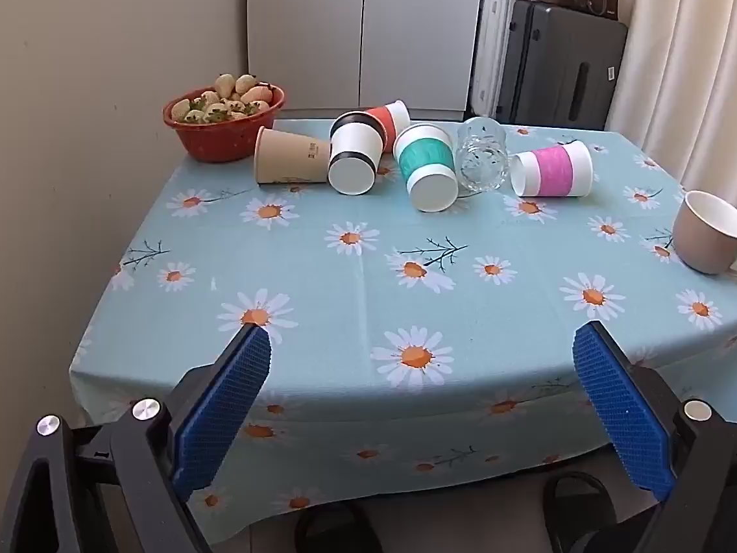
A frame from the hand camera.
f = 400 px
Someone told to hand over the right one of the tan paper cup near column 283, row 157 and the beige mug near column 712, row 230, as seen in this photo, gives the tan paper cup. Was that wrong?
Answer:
yes
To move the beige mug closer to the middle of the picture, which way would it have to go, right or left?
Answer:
left
